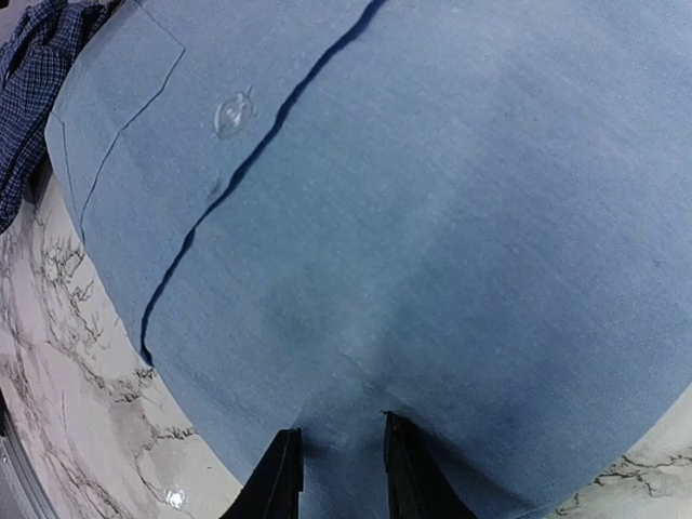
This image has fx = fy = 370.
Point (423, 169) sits 0.093 meters from the camera.
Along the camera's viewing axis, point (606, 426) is 0.070 meters out.
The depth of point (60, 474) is 0.195 meters.
